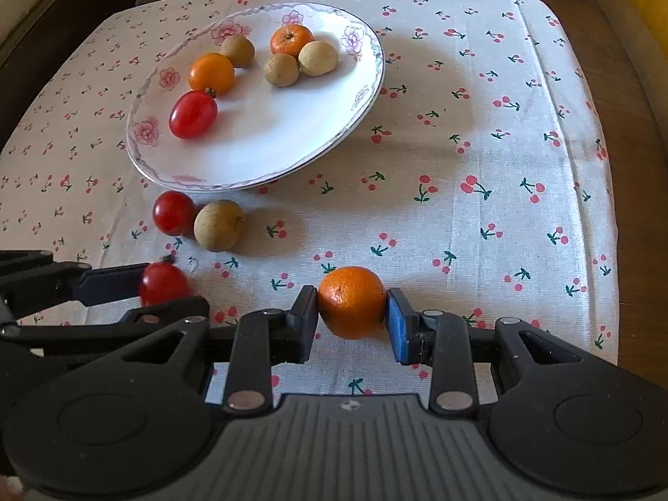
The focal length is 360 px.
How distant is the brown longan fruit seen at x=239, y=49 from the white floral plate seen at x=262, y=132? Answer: Roughly 7.9 cm.
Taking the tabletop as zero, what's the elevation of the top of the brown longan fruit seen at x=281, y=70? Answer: Its top is 2.7 cm up.
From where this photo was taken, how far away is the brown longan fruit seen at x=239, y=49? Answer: I'd estimate 24.6 cm.
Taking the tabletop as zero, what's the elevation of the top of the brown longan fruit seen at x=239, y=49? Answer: Its top is 2.9 cm up.
